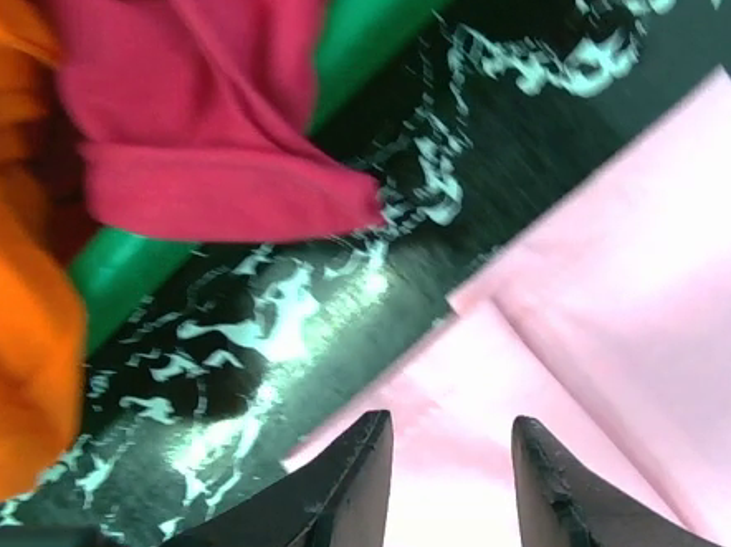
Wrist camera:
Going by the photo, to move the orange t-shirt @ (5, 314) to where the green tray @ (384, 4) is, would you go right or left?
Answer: right
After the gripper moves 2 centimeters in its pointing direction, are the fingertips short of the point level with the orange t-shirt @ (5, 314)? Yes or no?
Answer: yes
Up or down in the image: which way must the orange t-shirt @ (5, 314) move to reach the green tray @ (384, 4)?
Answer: up
